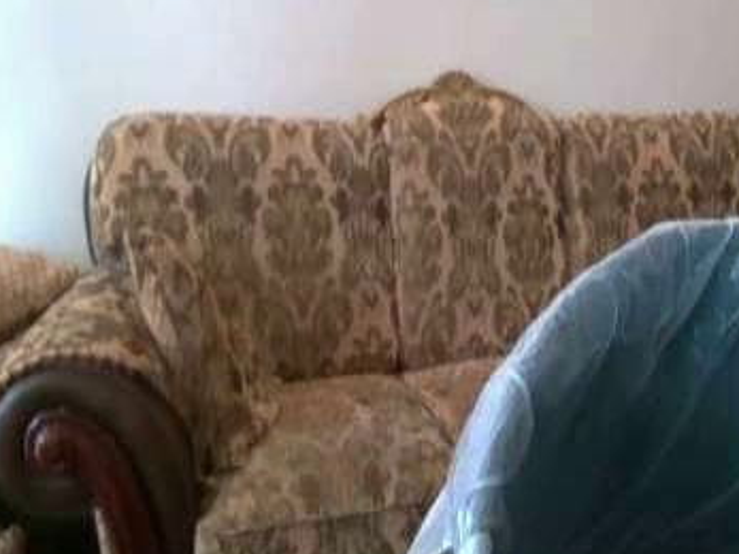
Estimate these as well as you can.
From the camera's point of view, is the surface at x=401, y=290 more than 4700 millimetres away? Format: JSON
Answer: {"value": false}
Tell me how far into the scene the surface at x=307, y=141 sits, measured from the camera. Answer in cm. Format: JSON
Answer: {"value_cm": 187.4}
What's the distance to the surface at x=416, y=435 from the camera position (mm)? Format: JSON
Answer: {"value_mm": 1432}
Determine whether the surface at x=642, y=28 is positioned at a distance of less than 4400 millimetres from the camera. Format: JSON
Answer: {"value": true}
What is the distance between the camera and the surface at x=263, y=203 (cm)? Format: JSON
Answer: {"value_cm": 181.9}
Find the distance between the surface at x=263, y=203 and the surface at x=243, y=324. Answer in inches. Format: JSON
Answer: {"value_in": 9.4}
